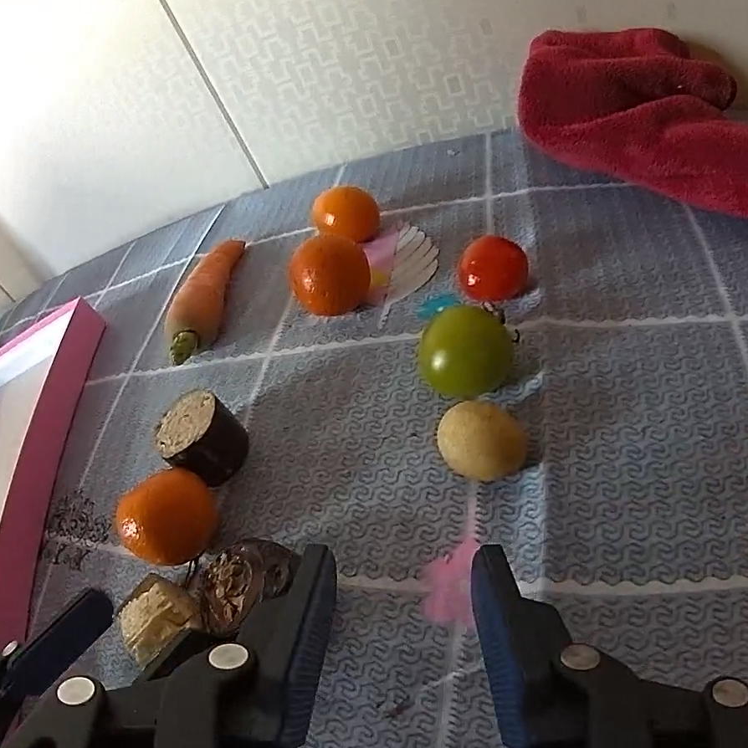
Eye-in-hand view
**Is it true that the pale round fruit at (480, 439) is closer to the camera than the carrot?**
yes

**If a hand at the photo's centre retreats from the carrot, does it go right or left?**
right

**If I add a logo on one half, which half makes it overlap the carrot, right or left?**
left

